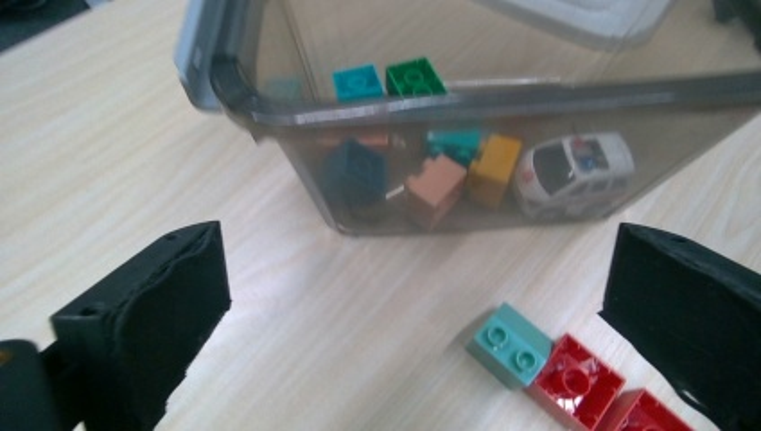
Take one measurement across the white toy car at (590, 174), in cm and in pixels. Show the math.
Actual size ≈ 5.8 cm
Edges: (515, 178), (632, 173)
Size in the image = √((632 - 515)² + (178 - 173)²) = 117 px
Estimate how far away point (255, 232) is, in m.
0.253
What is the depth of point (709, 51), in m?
0.315
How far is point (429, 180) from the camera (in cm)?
18.3
